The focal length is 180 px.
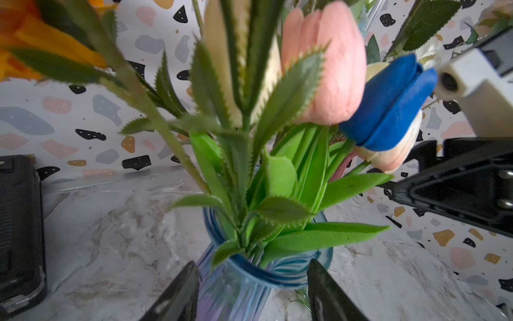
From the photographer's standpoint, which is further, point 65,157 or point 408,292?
point 408,292

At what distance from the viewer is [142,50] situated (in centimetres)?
29.9

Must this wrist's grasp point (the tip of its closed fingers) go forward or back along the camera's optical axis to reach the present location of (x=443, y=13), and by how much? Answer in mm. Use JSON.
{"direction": "forward", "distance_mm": 77}

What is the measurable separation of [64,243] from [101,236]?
0.043 meters

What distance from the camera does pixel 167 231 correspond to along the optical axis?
32.6 centimetres

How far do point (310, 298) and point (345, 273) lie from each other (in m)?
0.372

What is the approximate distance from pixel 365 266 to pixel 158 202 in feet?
1.585

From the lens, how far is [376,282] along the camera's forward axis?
39.3cm

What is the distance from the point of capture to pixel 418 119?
93 millimetres

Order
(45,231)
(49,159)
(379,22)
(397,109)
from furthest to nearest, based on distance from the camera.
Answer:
(379,22) > (49,159) > (45,231) > (397,109)

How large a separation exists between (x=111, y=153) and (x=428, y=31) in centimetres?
50.5

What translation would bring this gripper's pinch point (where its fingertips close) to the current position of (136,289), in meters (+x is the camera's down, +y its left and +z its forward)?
(0.109, 0.164, 0.155)

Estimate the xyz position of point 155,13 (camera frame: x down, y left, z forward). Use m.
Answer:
(-0.228, 0.156, 0.285)

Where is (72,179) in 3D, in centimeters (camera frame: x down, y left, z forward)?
(2.1, 34.2, 33.7)

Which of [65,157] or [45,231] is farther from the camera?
[65,157]

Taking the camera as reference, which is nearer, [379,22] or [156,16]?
[156,16]

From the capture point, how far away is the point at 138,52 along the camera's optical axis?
298 millimetres

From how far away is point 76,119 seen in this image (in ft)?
0.961

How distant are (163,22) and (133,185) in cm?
29.4

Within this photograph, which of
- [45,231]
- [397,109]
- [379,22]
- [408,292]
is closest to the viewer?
[397,109]

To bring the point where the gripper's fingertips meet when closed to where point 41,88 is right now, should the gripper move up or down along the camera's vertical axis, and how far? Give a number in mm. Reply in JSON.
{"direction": "up", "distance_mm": 154}

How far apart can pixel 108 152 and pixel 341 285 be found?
526 millimetres

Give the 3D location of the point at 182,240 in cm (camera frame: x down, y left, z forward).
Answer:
(12.4, 12.8, 32.4)

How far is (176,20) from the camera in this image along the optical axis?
308mm

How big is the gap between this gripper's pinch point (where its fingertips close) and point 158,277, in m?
0.248

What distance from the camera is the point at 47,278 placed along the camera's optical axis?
0.752ft

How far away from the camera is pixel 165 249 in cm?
30.2
